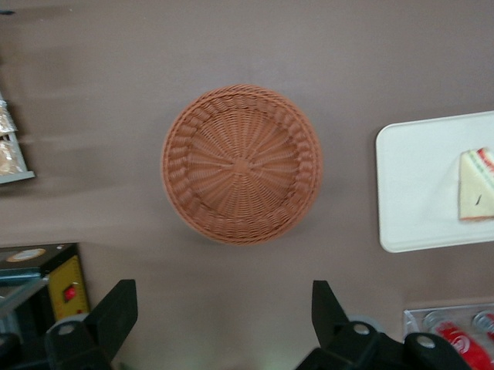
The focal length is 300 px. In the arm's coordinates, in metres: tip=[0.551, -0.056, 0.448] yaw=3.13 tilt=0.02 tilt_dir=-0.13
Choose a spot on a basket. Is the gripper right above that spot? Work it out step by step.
Basket: at (242, 159)
Where the gripper would land: (245, 179)
Offset right in the image ≈ -0.004 m
Offset up in the image ≈ 0.039 m
Image right, in the arm's axes = (cos(yaw), sin(yaw)) = (cos(3.13), sin(3.13)) = (-1.000, 0.012)
Image up, in the arm's axes = (-sin(yaw), cos(yaw)) = (-0.012, -1.000)
Move = offset right × image right + offset up × image up = -0.004 × (-1.000, 0.012) + 0.039 × (-0.012, -1.000) = (0.004, -0.039) m
New position = tip + move = (0.551, -0.056) + (0.004, -0.039) = (0.555, -0.095) m
Distance to move = √(0.004² + (-0.039)²) = 0.039 m
Lined up (within 0.02 m)? 0.039 ≥ 0.02, so no
